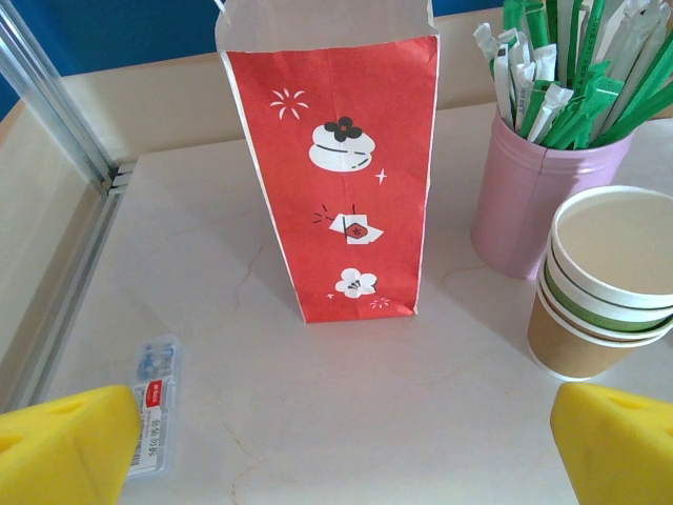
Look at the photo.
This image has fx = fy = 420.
What left/right and up/down correction puts the red paper bag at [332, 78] dead ahead of the jaws, in inches? Reply in plain English.
Answer: Go 0.2 inches left and 2.4 inches up.
How far to the side of the end effector does the cup at [529, 179] lie, in inches? Reply in plain English.
Answer: I'd say 5.8 inches right.
how far forward along the gripper's pointing direction is the cup at [529, 179] relative to the finger tips
Use inches. Reply in plain English.
Answer: The cup at [529, 179]: 9.7 inches.
Guess how far the red paper bag is from the lens. Use inches. Reply in plain English.
Answer: Depth: 8.4 inches.
